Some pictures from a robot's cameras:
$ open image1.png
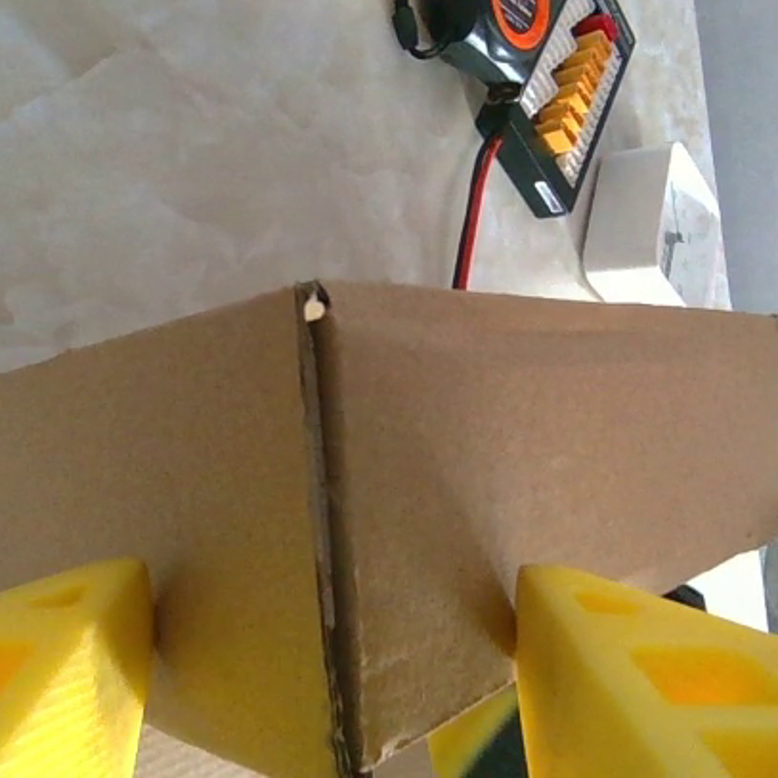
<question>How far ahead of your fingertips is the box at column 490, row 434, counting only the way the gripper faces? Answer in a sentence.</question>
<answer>The along-axis distance from the fingertips to the box at column 490, row 434 works out to 0.9 centimetres.</answer>
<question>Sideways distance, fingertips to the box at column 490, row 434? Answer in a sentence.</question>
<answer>For the fingers to line up with the box at column 490, row 434, the hand should shift 2.0 centimetres right.</answer>
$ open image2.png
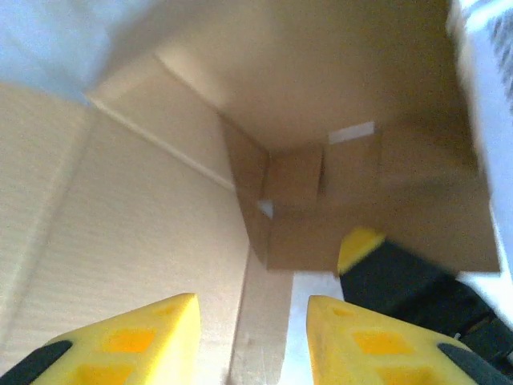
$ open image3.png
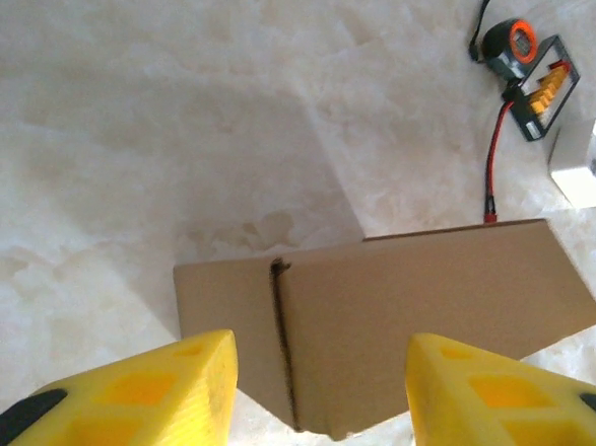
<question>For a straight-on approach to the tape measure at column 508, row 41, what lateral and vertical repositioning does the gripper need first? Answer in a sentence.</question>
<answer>Depth aside, aligning with the tape measure at column 508, row 41 needs a move of 19.1 centimetres right and 4.6 centimetres up.</answer>
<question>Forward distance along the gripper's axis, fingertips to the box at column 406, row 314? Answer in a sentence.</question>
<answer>The remaining forward travel before the fingers are even with the box at column 406, row 314 is 3.7 centimetres.</answer>
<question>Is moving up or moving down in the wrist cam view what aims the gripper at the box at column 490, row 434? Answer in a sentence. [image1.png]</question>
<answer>In the wrist camera frame, the gripper points at the box at column 490, row 434 by going up.</answer>
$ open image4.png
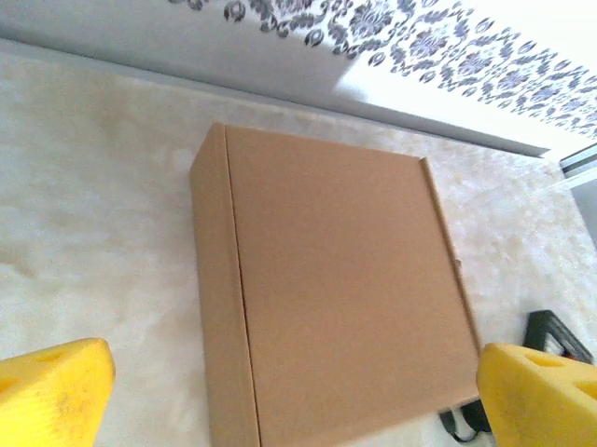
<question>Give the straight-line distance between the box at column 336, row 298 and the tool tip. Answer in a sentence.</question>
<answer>The distance from the fingertips to the box at column 336, row 298 is 8.6 centimetres.</answer>
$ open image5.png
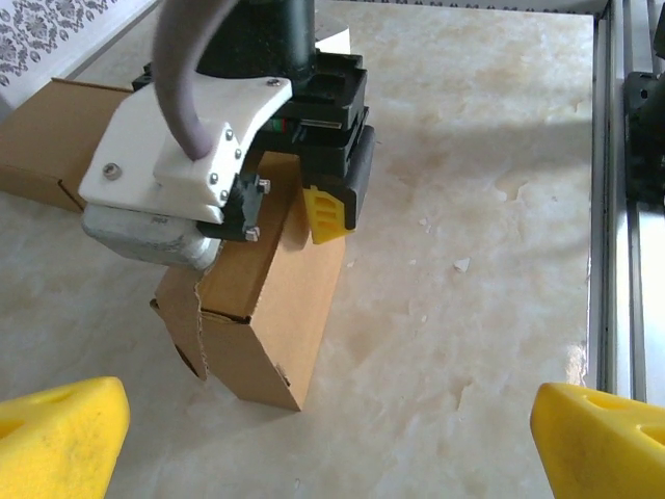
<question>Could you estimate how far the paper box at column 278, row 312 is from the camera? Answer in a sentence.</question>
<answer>The distance between the lens and the paper box at column 278, row 312 is 21.9 centimetres.</answer>
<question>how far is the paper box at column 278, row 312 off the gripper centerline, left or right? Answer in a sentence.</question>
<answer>To line the gripper up with the paper box at column 278, row 312, it needs to move 2.7 centimetres left.</answer>
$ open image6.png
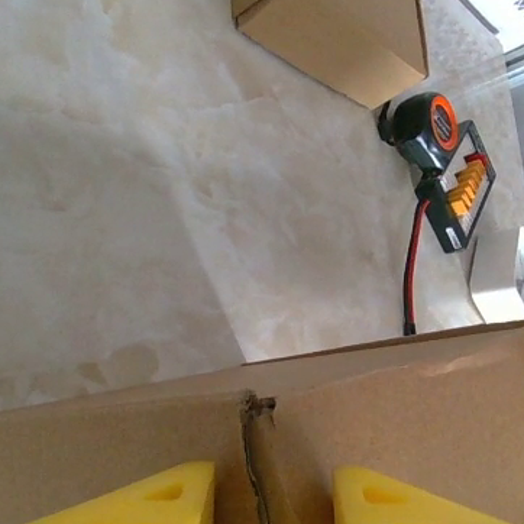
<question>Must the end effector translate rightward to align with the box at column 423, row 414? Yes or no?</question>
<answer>yes</answer>
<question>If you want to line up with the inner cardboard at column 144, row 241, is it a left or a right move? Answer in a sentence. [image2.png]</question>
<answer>In the photo, the inner cardboard at column 144, row 241 is found to the left of the gripper.</answer>
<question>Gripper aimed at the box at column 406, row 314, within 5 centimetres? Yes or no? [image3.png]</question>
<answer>yes</answer>
